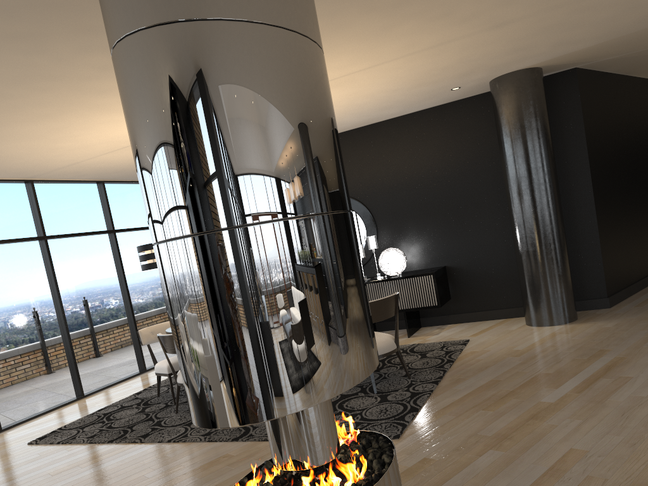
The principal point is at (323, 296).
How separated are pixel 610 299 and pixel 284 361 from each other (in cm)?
587

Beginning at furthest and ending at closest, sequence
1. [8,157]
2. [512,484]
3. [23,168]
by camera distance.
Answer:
[23,168] > [8,157] > [512,484]

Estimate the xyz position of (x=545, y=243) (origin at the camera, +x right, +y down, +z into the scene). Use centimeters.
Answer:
(237, -56, 599)

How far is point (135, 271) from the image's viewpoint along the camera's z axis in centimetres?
807

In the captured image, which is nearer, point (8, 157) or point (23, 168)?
point (8, 157)

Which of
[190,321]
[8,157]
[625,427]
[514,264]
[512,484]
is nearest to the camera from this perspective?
[190,321]

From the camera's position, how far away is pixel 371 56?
174 inches

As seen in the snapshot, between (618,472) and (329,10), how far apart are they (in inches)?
119

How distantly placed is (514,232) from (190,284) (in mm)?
5256

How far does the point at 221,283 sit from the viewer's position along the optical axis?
64.9 inches

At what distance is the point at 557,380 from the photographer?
14.1 feet

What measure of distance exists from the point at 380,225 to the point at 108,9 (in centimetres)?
596

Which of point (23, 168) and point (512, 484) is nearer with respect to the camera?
point (512, 484)

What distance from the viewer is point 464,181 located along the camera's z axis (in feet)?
22.6

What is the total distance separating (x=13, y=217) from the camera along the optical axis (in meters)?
6.49

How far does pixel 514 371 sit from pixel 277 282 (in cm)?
356

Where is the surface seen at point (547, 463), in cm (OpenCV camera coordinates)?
(120, 90, 300)

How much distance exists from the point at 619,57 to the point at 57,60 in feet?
18.7

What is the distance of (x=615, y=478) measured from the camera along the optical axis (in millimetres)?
2720

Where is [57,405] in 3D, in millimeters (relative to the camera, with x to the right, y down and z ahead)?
(-3199, 1305, 6701)

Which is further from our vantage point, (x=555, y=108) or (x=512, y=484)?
(x=555, y=108)

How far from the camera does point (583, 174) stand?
6336 mm

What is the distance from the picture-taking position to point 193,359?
1708 mm
